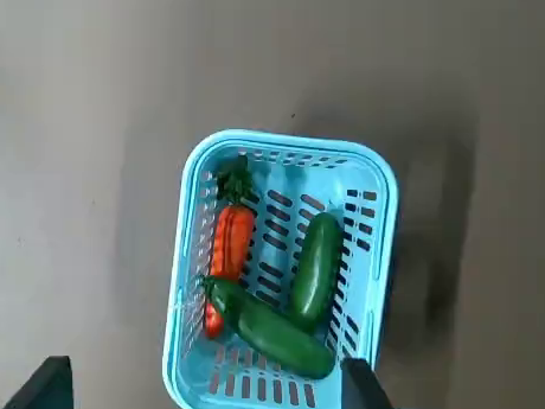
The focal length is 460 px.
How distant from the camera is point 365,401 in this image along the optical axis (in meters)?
0.115

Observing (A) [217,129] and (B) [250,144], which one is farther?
(A) [217,129]

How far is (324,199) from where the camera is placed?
57.6 centimetres

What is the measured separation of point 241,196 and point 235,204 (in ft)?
0.041

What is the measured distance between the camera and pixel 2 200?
0.566 m

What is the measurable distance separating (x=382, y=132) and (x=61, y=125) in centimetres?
40.4

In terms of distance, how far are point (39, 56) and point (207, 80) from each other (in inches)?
8.58

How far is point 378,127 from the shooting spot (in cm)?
57.7

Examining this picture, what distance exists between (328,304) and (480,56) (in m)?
0.353

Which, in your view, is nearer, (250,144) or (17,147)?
(250,144)

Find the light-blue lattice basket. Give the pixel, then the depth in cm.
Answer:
[191, 307], 48.2 cm

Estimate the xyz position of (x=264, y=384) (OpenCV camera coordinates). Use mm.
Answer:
(-9, 194, 496)

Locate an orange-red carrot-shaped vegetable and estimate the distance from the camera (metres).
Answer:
(231, 242), 0.538 metres

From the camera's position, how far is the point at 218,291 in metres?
0.520

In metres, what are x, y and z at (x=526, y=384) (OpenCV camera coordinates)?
(0.318, 0.227, 0.602)

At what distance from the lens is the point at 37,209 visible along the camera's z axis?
56.8 centimetres

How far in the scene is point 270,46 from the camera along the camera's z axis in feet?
1.861

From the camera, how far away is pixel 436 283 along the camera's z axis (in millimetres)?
591
